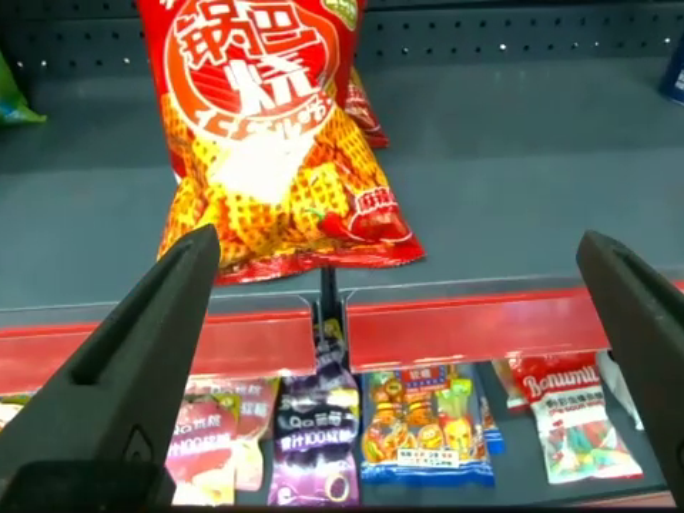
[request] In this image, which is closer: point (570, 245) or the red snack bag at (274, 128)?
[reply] The red snack bag at (274, 128) is closest.
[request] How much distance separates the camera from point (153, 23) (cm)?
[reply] 25.5 cm from the camera.
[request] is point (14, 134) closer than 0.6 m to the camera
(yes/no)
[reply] yes
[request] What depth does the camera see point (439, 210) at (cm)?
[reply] Roughly 30.2 cm.
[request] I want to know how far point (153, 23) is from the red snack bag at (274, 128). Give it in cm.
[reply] They're about 9.5 cm apart.
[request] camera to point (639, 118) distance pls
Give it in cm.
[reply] 37.7 cm or so.
